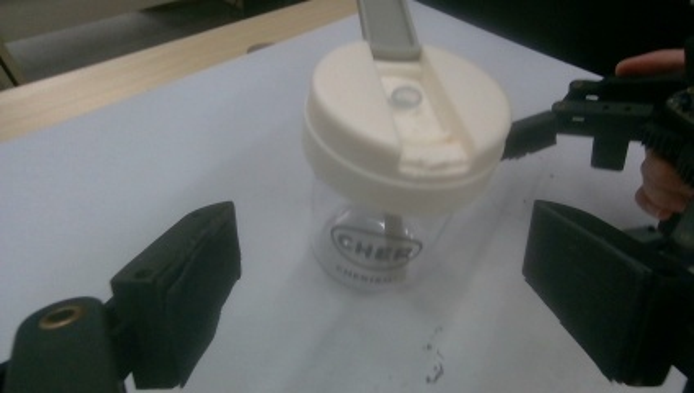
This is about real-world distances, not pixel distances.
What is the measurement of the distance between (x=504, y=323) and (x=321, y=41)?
0.340 m

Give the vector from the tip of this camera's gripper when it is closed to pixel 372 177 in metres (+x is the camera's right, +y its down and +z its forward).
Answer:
(-0.001, -0.014, 0.010)

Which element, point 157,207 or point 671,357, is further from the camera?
point 157,207

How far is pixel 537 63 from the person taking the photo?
17.31 inches

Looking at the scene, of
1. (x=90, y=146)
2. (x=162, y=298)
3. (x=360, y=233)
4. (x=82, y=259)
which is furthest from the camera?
(x=90, y=146)

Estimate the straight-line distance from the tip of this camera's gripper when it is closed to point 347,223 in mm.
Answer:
49

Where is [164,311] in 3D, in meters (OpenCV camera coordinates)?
(-0.032, 0.020, 0.062)

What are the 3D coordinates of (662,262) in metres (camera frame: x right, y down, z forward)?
(0.057, 0.012, 0.064)

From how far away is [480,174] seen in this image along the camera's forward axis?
128 mm

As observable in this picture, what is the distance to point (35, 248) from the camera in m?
0.197

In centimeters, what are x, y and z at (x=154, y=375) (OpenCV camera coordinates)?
(-3.5, 3.3, 6.5)

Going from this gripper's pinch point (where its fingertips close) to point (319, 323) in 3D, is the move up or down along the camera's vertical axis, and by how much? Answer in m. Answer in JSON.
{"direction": "down", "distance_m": 0.060}

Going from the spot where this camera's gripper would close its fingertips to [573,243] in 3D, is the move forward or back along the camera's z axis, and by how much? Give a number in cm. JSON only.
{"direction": "back", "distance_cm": 3.5}

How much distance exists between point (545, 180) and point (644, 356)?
255 millimetres

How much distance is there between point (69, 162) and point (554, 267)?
288mm

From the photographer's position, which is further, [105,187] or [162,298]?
[105,187]

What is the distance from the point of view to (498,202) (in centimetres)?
26.7

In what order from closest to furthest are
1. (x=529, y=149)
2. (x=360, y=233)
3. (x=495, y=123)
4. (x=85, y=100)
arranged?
(x=495, y=123)
(x=360, y=233)
(x=529, y=149)
(x=85, y=100)

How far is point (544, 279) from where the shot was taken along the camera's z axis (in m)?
0.089

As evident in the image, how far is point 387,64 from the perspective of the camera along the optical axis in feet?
0.499

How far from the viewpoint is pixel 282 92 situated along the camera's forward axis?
326 mm

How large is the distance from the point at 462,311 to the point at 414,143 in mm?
127

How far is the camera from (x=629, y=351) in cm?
6.5

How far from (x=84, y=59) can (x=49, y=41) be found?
0.208 metres

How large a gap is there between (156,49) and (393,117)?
1.210 feet

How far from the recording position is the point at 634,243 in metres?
0.071

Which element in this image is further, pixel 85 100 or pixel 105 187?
pixel 85 100
